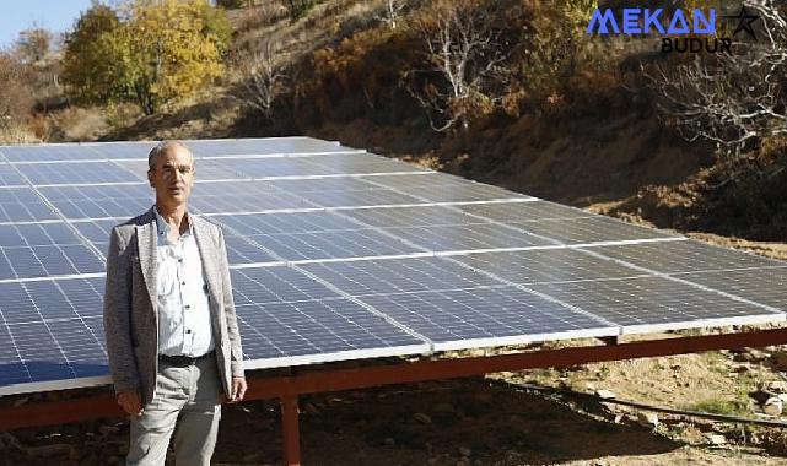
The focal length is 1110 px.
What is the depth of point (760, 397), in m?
13.531
